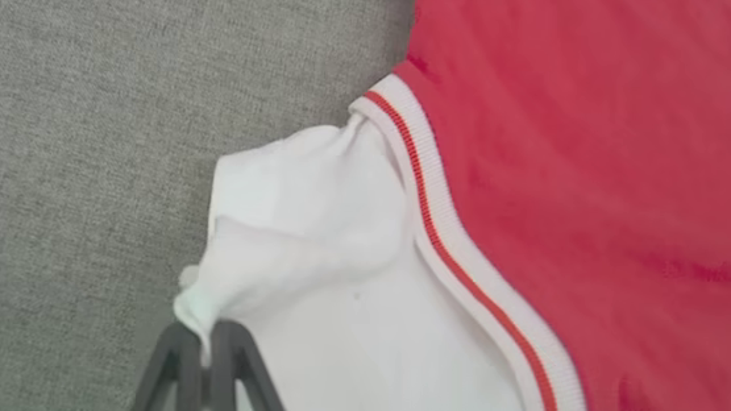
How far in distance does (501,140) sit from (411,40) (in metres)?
0.046

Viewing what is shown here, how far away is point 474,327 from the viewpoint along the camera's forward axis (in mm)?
167

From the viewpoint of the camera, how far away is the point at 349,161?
0.175 m

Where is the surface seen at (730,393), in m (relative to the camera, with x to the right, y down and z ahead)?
(0.096, 0.050, 0.187)

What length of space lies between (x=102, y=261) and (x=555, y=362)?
4.59 inches

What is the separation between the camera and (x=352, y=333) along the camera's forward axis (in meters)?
0.155

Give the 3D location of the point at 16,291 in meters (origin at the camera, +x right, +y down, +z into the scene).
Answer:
(-0.089, 0.022, 0.150)

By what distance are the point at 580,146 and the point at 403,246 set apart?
0.081 metres

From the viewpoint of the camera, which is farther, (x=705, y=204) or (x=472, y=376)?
(x=705, y=204)

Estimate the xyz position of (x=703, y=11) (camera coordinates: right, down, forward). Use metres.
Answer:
(0.128, -0.075, 0.276)

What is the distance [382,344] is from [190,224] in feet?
0.203

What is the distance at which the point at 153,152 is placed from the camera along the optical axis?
0.578 ft

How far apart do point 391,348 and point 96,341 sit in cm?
7.5

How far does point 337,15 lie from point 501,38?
2.14 inches

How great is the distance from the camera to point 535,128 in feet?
0.709

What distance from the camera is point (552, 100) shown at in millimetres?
224

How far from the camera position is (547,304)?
0.578 ft

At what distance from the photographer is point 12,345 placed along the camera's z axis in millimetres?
146

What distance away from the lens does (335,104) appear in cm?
20.7

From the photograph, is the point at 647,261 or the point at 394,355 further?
the point at 647,261
